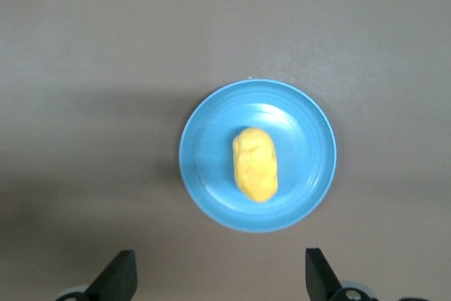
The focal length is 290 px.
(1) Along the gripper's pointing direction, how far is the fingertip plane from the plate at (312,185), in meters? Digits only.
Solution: 0.209
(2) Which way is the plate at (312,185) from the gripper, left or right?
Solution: right
